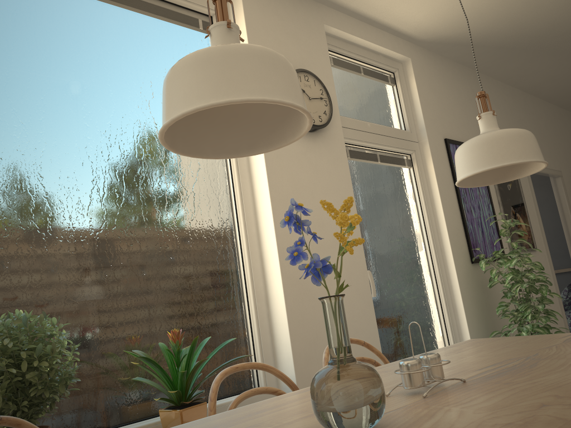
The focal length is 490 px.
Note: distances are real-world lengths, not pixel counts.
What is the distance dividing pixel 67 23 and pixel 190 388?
169 cm

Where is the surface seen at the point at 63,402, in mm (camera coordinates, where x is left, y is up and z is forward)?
(830, -718, 1851)

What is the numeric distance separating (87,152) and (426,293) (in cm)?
240

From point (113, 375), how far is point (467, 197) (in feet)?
9.71

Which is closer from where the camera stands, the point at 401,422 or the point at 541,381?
the point at 401,422

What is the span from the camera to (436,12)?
3577mm

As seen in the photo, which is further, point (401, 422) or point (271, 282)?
point (271, 282)

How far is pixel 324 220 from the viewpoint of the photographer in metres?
2.77

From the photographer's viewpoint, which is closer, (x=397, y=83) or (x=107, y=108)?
(x=107, y=108)

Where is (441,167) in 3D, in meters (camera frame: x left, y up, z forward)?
(-1.19, 0.33, 3.78)

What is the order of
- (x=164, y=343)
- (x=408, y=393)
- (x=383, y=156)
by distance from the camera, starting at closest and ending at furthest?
(x=408, y=393) < (x=164, y=343) < (x=383, y=156)

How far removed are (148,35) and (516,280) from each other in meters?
2.94

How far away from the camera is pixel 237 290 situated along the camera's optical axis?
8.16 feet

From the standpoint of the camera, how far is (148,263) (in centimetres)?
221

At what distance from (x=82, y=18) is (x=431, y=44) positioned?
2.80 meters

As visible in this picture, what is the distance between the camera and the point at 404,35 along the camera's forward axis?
384 cm

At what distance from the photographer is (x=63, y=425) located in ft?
6.00

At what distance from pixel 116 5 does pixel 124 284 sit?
1370 millimetres

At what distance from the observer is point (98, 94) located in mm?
2252

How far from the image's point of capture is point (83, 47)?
2263 millimetres

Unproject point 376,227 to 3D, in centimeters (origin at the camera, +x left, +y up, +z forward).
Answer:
(-60, -11, 326)

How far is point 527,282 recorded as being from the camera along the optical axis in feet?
11.0

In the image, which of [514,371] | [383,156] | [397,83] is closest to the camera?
[514,371]
